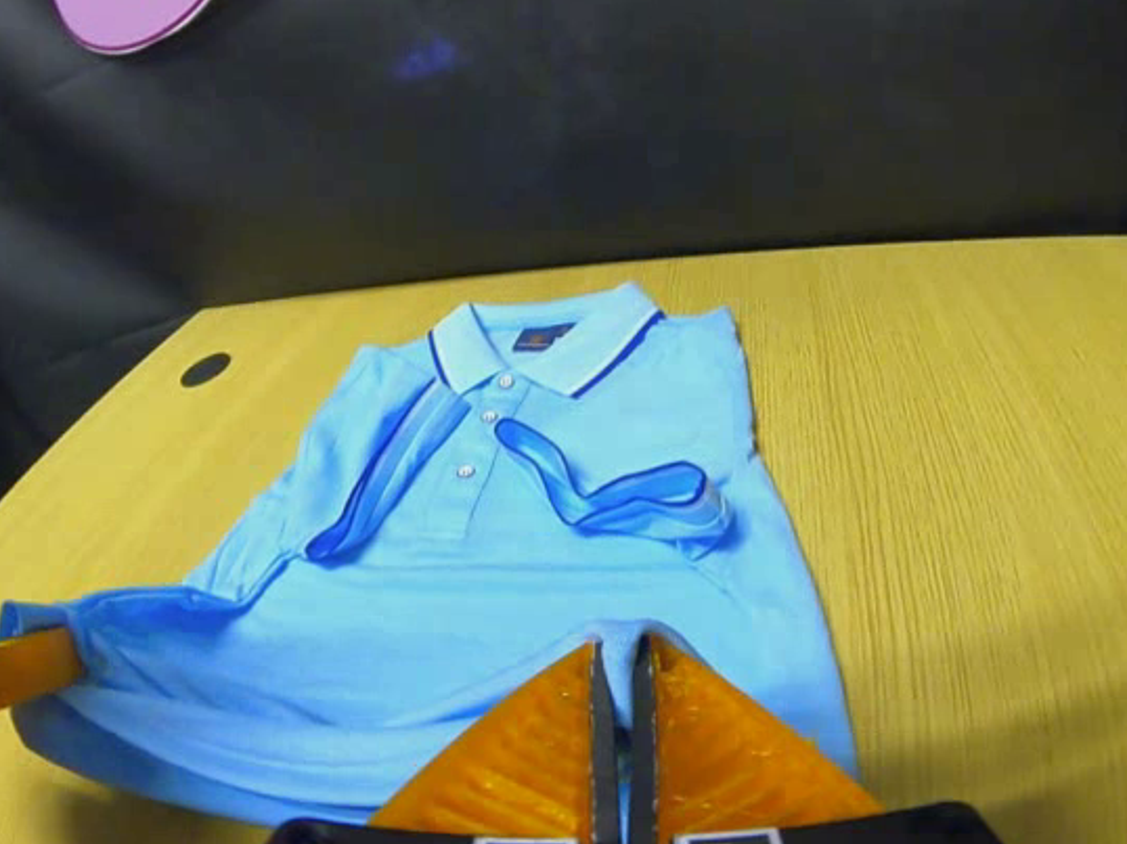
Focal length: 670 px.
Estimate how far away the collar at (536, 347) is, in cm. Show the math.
Real span ≈ 15.1 cm
Opposite edges: (435, 361), (643, 334)
Span in pixels = √((643 − 435)² + (361 − 334)²) = 210 px
Distance = focal length × real span ÷ span in pixels = 670 × 15.1 ÷ 210 = 48.2 cm
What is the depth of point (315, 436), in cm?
38.8
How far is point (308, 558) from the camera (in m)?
0.31
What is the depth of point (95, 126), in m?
0.46
